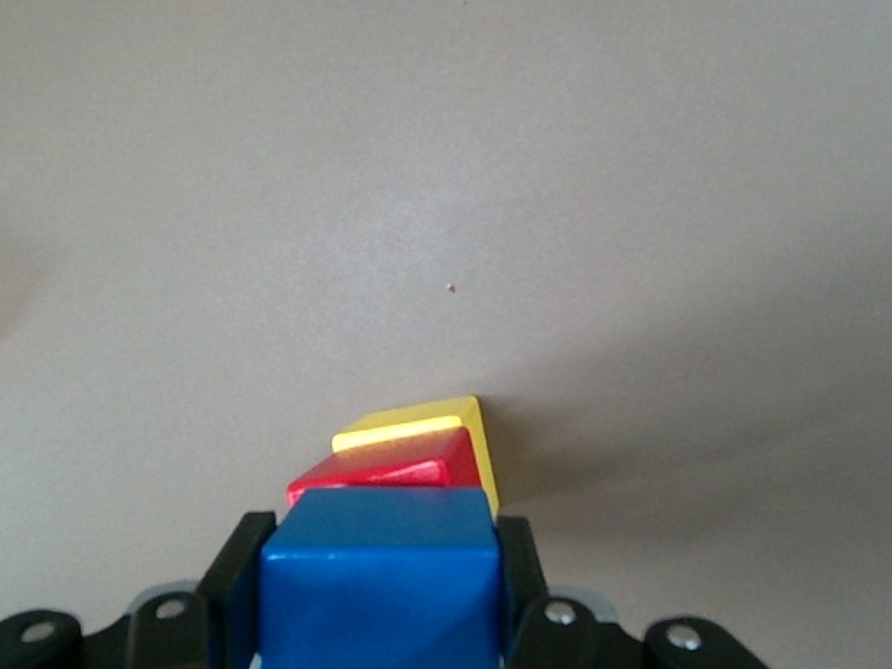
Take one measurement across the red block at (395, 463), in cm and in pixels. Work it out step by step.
Real span ≈ 5.2 cm
Opposite edges: (305, 473), (473, 456)
Span in the image = √((473 - 305)² + (473 - 456)²) = 169 px
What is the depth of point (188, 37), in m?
0.31
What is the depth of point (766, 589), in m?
0.27
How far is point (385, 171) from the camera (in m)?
0.29
